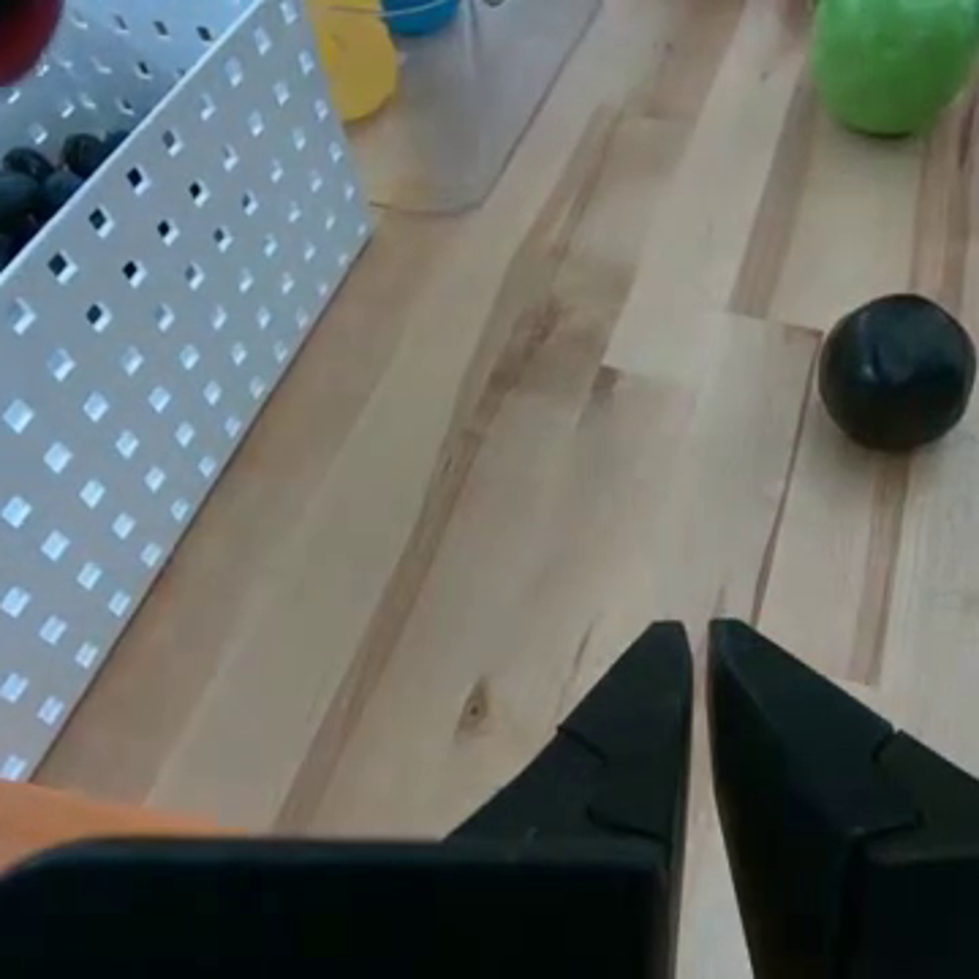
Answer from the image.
> On which side should I place a label so it stays clear of the apple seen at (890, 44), left or right?
left
> With y measured downward from the top of the image, whose center has the higher y number, the apple or the dark round fruit seen at (896, 352)?
the dark round fruit
